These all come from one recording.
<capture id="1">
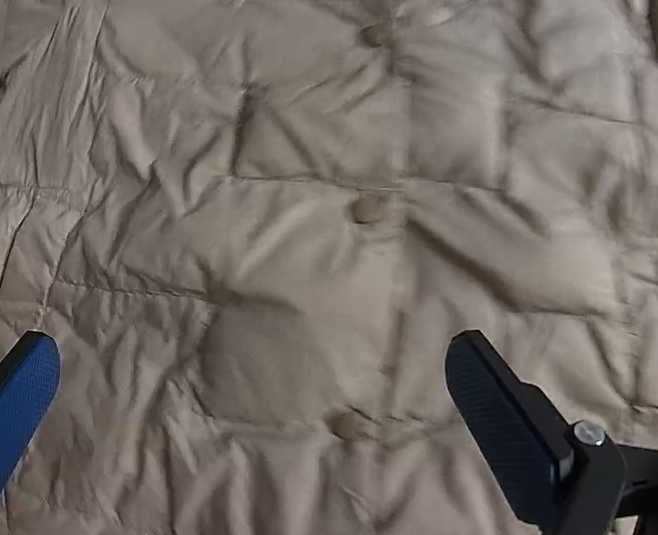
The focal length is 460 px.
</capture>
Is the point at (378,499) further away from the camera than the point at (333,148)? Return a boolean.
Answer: False
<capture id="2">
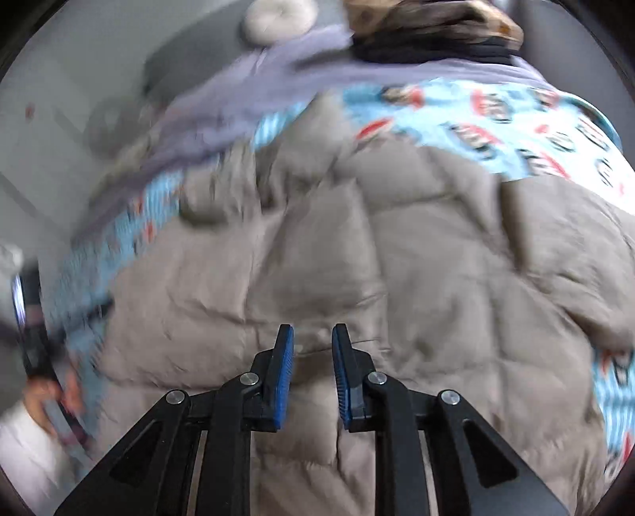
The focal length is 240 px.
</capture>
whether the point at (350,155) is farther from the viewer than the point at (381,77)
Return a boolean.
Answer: False
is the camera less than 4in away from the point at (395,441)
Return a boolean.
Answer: True
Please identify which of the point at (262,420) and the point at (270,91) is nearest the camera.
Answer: point at (262,420)
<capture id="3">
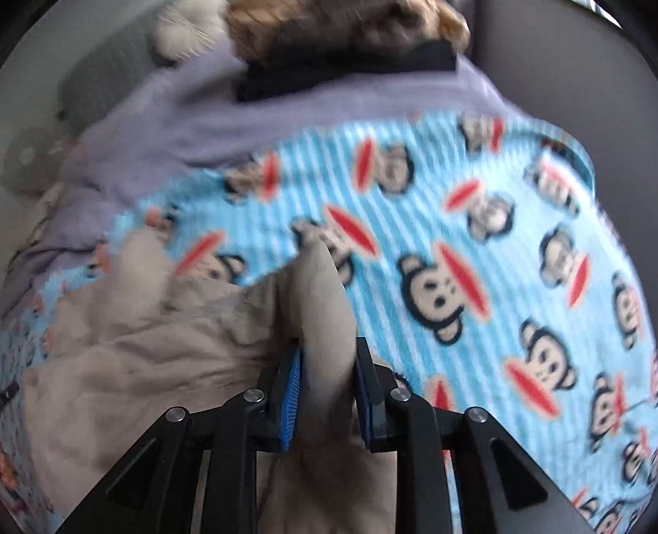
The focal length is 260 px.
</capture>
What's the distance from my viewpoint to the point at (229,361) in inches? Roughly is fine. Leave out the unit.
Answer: 5
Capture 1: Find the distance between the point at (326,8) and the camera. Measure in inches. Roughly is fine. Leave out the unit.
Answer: 9
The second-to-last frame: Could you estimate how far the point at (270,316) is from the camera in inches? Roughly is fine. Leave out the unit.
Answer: 7
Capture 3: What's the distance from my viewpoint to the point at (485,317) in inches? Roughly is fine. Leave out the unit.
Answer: 6
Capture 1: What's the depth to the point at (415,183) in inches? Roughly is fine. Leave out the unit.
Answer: 9
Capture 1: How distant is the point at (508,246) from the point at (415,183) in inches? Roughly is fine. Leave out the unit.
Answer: 2
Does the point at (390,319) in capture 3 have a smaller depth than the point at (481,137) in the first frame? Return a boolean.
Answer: True
